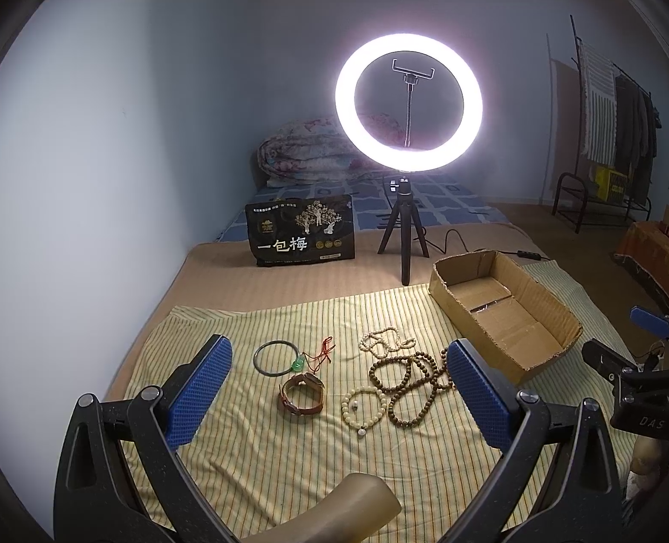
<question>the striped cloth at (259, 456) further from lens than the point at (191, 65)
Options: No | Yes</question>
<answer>No</answer>
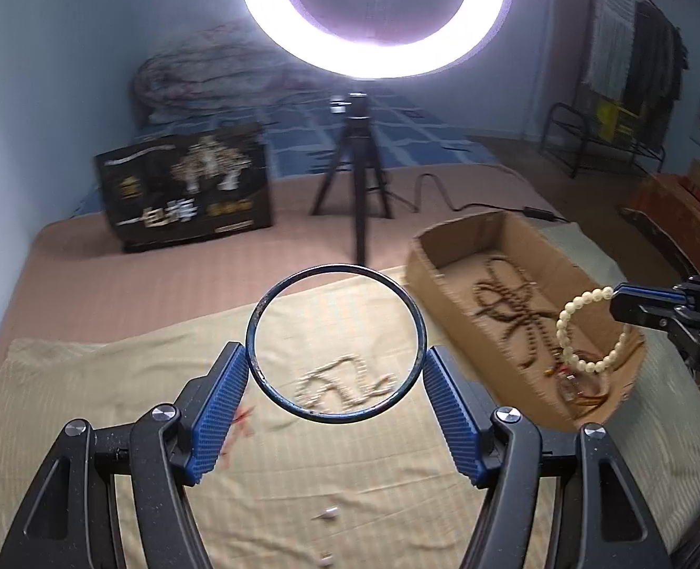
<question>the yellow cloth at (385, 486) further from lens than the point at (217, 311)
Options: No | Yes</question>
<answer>No</answer>
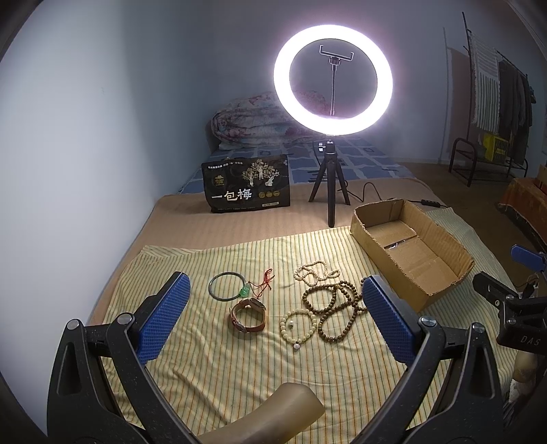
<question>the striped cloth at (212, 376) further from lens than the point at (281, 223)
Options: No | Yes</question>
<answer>No</answer>
